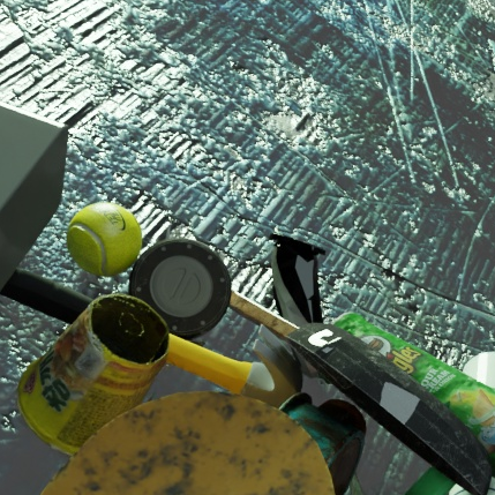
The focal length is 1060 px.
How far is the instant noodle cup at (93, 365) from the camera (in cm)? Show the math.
Edges: (157, 312), (36, 435)
Actual size ≈ 13.4 cm
Size in the image = √((157 − 36)² + (435 − 312)²) = 173 px
Depth = focal length × actual size ÷ size in the image = 1060 × 13.4 ÷ 173 = 82.1 cm
